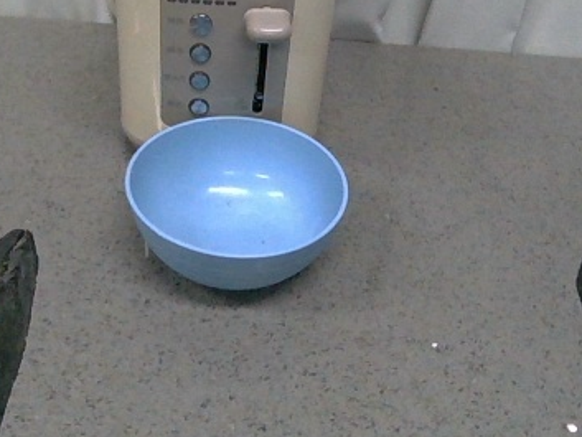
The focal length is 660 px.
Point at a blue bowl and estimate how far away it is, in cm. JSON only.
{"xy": [236, 198], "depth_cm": 46.3}
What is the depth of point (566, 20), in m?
0.689
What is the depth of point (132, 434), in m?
0.322
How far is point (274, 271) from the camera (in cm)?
36.7
